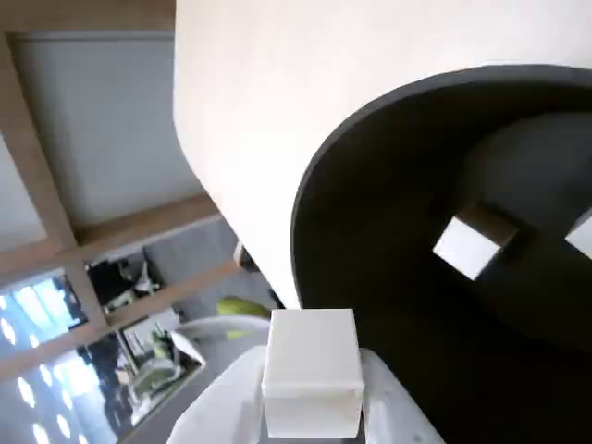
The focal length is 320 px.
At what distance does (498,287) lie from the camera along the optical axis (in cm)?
16.5

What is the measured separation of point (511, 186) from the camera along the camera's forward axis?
147 mm

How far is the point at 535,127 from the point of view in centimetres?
13.3

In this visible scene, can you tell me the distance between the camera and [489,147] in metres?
0.15

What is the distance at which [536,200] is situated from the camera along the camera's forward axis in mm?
142

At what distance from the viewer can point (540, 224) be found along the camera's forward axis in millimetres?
143

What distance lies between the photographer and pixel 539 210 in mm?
142
